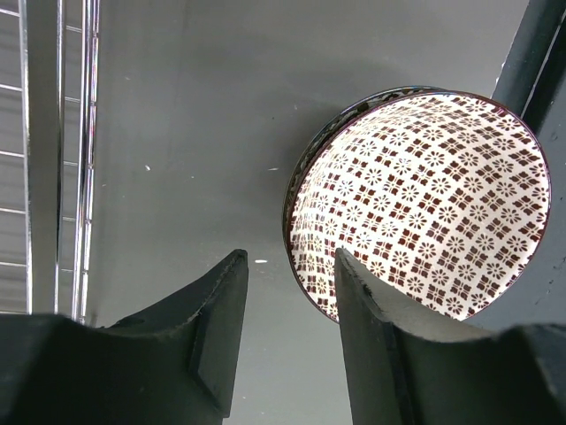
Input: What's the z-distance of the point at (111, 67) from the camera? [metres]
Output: Approximately 0.172 metres
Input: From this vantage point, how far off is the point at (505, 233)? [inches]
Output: Approximately 6.5 inches
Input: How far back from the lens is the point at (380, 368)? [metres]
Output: Approximately 0.072 metres
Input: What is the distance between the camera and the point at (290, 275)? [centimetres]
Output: Approximately 23.0 centimetres
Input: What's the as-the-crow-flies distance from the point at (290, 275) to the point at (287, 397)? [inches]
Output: Approximately 4.3 inches
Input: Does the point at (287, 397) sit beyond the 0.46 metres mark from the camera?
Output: No
